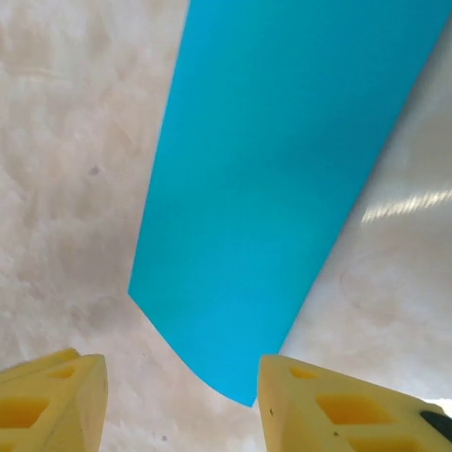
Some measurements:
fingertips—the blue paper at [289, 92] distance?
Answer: 4.5 inches.
